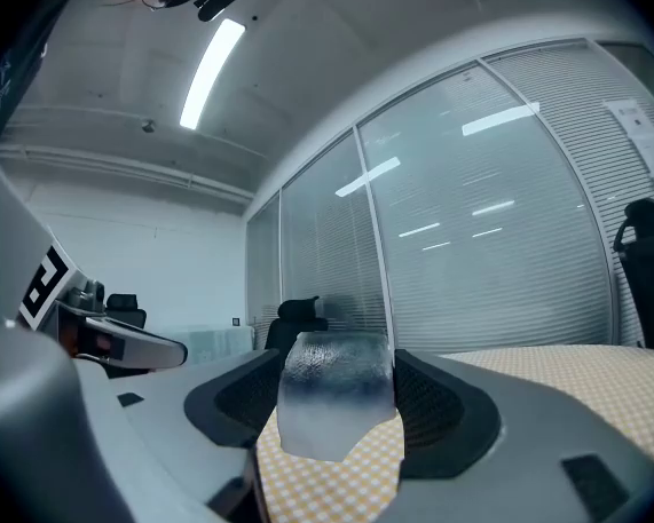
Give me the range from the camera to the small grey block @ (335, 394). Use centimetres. approximately 7.5 cm
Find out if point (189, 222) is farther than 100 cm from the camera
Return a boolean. true
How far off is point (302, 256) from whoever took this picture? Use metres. approximately 1.469 m
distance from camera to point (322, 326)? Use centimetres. approximately 91.1 cm
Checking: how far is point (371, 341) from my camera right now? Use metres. approximately 0.095 m
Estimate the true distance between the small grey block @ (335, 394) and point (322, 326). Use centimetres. approximately 88.5 cm
